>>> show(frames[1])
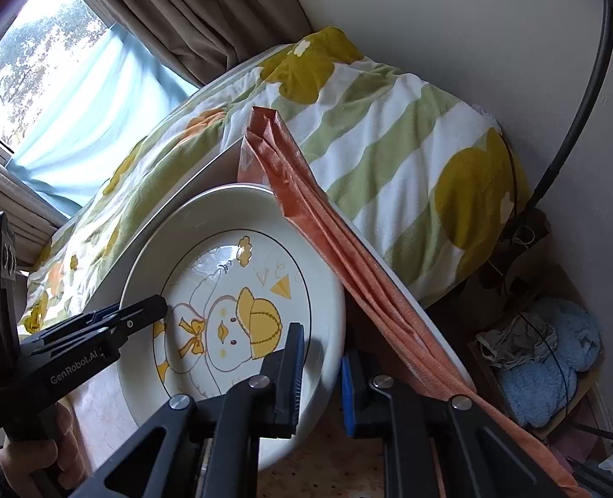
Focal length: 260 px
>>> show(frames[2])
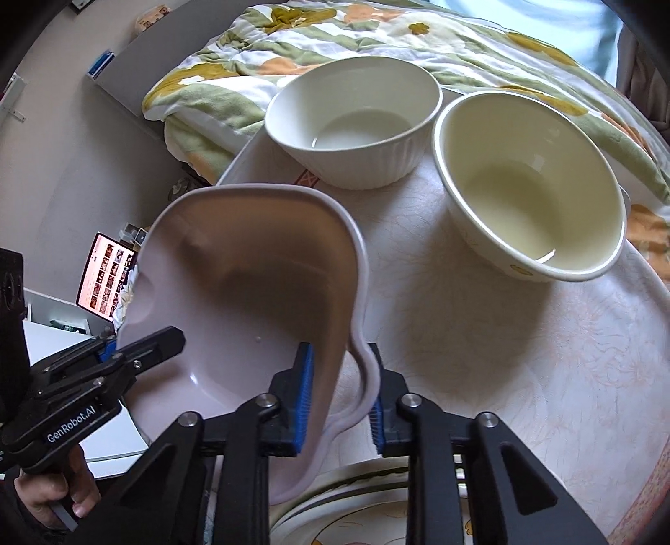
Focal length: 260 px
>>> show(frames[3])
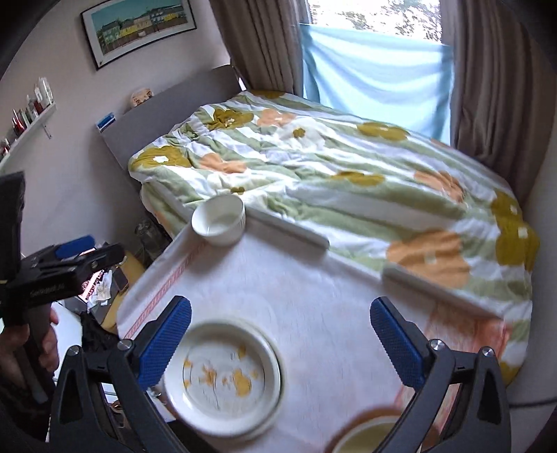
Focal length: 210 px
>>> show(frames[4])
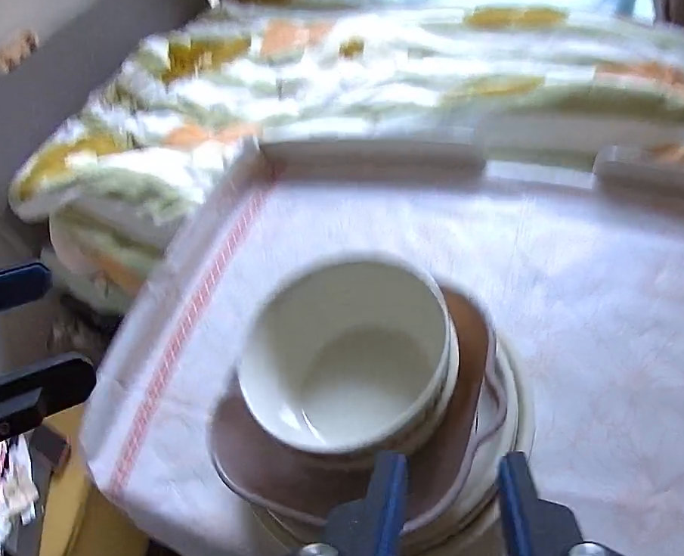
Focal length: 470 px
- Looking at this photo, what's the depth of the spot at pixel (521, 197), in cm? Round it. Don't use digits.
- Forty centimetres
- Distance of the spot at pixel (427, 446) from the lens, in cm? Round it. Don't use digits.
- Twenty-two centimetres
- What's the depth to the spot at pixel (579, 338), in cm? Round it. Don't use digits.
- Thirty-one centimetres
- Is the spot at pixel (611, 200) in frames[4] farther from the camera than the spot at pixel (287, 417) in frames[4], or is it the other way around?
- The spot at pixel (611, 200) in frames[4]
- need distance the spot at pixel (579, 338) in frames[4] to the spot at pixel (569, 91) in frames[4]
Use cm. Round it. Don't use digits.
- Fifty-four centimetres
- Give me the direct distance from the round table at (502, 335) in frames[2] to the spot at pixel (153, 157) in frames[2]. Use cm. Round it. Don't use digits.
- One hundred sixteen centimetres
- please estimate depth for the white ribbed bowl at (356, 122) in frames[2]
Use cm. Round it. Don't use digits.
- Seventeen centimetres
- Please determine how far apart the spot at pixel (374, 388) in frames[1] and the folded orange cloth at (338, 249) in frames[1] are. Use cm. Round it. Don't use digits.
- Five centimetres
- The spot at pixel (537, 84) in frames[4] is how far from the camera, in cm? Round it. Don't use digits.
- Seventy centimetres
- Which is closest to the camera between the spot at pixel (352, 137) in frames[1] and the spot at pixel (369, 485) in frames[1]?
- The spot at pixel (369, 485) in frames[1]
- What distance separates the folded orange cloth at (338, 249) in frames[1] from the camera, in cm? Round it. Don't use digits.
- Ten centimetres
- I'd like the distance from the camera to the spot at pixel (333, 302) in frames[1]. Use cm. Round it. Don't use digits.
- Ten centimetres
